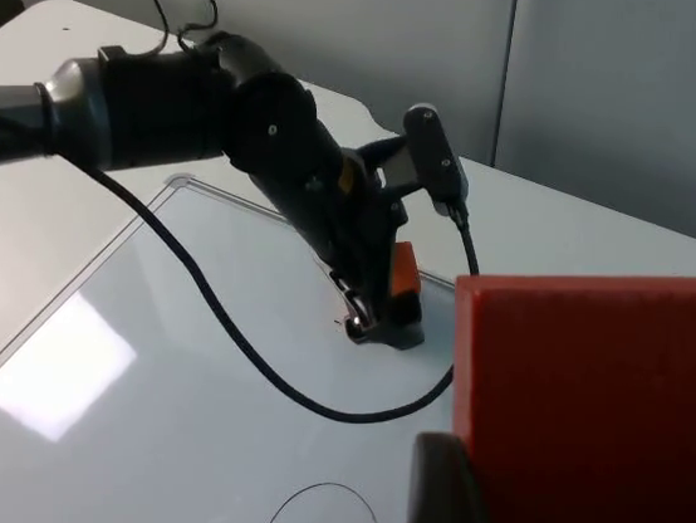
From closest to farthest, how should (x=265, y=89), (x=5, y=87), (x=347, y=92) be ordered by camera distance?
1. (x=5, y=87)
2. (x=265, y=89)
3. (x=347, y=92)

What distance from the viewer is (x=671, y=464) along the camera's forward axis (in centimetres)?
10.2

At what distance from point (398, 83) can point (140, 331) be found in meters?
0.407

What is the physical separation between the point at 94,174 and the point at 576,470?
33.3cm

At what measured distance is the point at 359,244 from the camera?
50.6 cm

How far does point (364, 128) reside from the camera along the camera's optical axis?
0.838 m

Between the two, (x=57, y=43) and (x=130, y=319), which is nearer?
(x=130, y=319)

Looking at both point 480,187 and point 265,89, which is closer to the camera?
point 265,89

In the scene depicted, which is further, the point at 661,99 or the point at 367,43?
the point at 367,43

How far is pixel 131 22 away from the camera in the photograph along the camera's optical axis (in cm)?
99.1

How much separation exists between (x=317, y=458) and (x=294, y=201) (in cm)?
21.5

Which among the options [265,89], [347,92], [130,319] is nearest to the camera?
[265,89]

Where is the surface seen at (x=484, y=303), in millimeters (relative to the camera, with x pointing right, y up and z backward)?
(18, -6, -103)

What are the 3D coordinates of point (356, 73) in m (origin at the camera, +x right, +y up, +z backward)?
(0.009, 0.217, -0.893)

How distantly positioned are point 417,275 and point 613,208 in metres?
0.357

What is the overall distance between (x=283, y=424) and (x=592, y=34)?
1.415ft

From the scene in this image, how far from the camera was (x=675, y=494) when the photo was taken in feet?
0.334

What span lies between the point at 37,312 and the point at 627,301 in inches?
25.84

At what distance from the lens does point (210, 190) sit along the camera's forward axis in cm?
77.2

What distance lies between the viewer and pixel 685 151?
722 mm

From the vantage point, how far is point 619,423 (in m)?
0.102

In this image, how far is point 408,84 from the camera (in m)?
0.857

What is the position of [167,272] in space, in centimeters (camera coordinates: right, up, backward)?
(-16.6, -1.0, -70.2)
